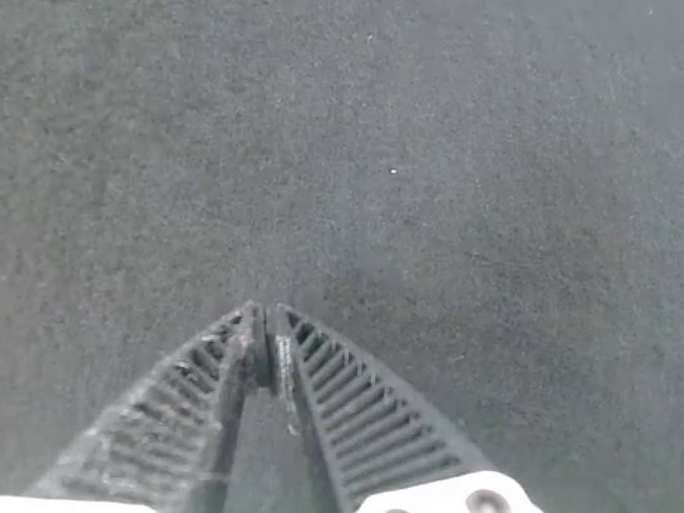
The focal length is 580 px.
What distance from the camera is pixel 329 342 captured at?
11.5 cm

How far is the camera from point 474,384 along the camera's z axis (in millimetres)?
170

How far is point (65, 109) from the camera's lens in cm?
16.4

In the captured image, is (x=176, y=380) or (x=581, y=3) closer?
(x=176, y=380)

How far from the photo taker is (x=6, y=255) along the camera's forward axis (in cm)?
15.1

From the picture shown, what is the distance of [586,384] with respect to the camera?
178 mm

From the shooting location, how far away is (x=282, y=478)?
0.15 m

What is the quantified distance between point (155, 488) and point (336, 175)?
0.12 m

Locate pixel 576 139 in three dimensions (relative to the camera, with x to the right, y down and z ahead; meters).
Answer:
(0.079, -0.040, 0.199)

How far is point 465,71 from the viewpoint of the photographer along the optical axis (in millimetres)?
197

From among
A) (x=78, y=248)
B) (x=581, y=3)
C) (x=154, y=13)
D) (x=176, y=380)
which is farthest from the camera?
(x=581, y=3)

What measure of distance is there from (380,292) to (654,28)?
148mm

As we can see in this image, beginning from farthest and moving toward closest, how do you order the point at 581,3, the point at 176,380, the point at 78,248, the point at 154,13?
1. the point at 581,3
2. the point at 154,13
3. the point at 78,248
4. the point at 176,380

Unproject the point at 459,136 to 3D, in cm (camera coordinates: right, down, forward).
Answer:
(3.8, -3.9, 19.0)

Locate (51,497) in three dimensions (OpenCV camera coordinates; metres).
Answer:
(-0.039, 0.033, 0.078)

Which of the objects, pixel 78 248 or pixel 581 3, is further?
pixel 581 3

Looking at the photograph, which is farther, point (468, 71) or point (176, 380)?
point (468, 71)

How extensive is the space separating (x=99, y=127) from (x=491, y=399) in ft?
0.45

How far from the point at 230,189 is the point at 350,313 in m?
0.05

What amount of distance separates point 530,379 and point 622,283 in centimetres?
4.6

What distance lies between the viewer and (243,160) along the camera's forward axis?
172 mm

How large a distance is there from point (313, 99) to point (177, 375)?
0.11m

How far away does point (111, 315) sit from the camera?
0.15 m
